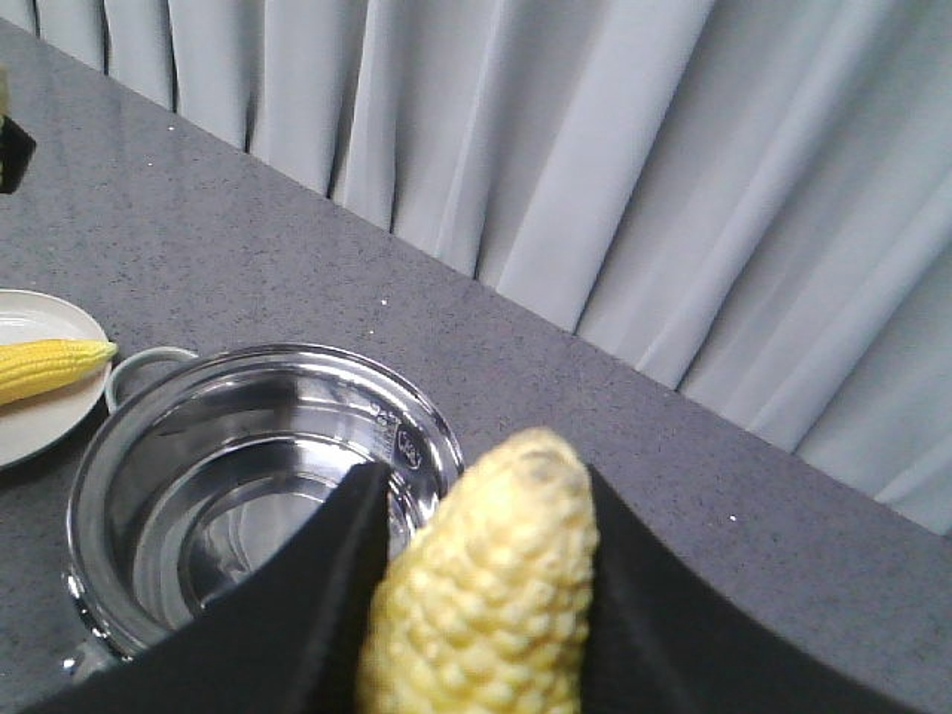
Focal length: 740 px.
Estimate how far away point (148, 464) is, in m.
0.481
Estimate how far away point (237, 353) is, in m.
0.518
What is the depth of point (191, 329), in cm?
69.4
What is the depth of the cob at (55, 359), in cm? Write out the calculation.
True size ≈ 3.9 cm
Opposite edges: (53, 339), (59, 387)
Size in the image = √((59 - 53)² + (387 - 339)²) = 48 px
Distance from the camera = focal length · true size / size in the image = 740 · 3.9 / 48 = 60.1 cm
